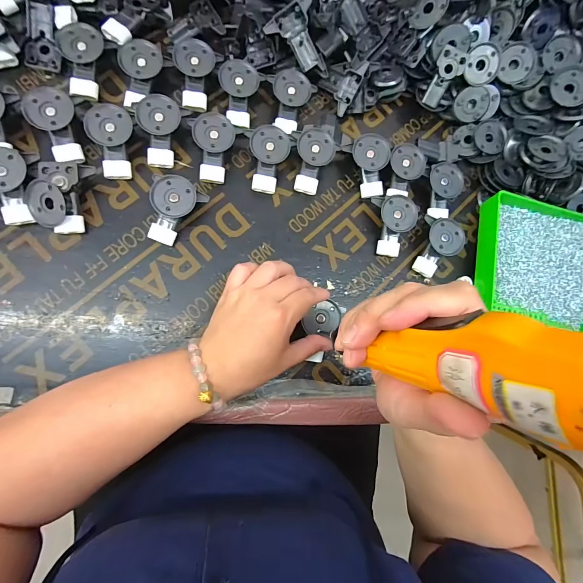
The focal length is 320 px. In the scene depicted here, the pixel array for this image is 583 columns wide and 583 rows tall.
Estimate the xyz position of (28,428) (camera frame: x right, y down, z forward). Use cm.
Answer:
(-20.8, 10.8, 25.1)

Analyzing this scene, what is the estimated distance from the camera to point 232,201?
0.36 metres

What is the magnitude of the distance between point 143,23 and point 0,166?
0.21 m

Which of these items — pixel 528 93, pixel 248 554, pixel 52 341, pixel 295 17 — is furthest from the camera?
pixel 528 93

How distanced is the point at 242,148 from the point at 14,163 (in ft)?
0.72

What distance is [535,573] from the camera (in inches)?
10.25

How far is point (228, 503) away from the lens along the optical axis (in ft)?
0.94

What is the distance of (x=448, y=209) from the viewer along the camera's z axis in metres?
0.39

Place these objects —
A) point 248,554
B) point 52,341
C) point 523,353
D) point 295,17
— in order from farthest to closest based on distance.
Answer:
point 295,17 → point 52,341 → point 248,554 → point 523,353

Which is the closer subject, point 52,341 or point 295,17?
point 52,341

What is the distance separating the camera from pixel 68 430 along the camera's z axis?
0.799ft

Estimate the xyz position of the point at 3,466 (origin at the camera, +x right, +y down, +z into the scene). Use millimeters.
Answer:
(-208, 127, 230)

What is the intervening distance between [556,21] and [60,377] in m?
0.65

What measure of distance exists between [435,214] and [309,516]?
0.34 metres

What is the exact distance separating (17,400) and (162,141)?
0.946 ft

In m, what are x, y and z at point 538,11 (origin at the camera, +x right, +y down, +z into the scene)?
(0.275, -0.312, 0.354)

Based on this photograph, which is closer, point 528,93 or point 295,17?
point 295,17

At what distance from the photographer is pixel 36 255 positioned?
31.0 cm

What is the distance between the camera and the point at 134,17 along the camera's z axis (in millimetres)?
340

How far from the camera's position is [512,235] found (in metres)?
0.39

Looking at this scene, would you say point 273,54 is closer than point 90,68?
No

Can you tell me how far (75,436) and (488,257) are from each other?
435 mm

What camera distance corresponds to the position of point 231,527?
22.8 centimetres
